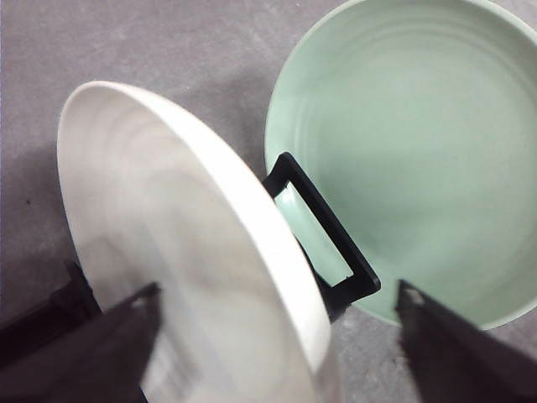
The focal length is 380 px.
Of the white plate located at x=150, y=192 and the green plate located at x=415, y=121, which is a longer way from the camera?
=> the green plate
